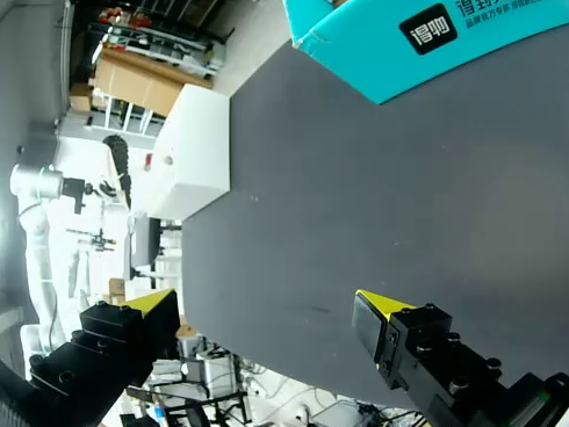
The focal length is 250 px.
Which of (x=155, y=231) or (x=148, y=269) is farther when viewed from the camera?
(x=148, y=269)

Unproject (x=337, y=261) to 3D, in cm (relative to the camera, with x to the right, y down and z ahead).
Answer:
(7.5, 6.8, 33.6)

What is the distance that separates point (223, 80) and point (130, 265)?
2.587 m

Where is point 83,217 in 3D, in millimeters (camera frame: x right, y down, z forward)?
(-3707, 102, 3430)

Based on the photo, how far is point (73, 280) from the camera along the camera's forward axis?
1099 mm

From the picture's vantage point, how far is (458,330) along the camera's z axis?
195 millimetres

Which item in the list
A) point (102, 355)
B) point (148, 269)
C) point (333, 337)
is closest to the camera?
point (102, 355)

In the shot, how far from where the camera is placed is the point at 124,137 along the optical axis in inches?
162.72

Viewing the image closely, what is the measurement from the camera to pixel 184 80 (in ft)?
9.525

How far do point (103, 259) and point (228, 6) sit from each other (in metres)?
5.141

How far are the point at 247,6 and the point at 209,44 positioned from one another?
83.6cm

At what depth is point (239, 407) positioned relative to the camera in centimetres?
169.6

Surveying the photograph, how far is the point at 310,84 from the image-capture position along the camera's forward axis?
1.343 feet

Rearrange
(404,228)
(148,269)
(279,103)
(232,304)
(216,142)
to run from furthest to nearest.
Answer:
1. (148,269)
2. (216,142)
3. (232,304)
4. (279,103)
5. (404,228)

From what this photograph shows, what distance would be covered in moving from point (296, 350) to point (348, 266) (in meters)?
0.182

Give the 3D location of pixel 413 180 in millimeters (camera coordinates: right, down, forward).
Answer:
(154, -38, 261)

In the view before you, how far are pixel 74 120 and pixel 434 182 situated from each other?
5.833m

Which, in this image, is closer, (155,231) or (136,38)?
(155,231)

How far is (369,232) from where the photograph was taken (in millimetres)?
302

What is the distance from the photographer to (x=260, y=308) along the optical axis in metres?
0.459

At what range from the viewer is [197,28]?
9.283ft

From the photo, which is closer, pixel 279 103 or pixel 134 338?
pixel 134 338

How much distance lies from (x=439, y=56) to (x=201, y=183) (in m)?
0.524
